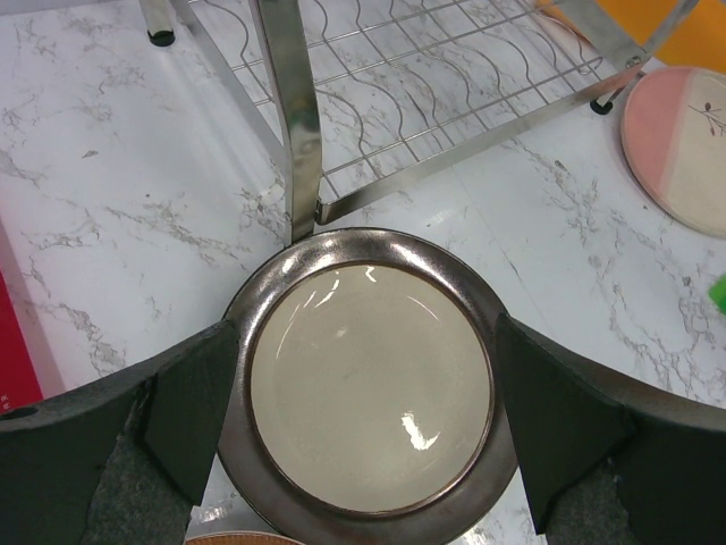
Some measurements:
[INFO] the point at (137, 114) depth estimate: 15.2 inches
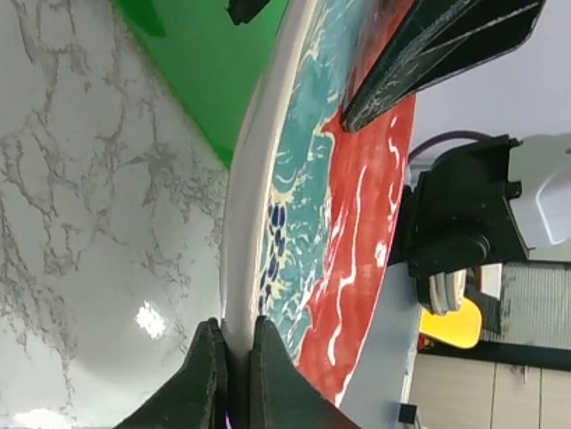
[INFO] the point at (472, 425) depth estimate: 142.9 inches
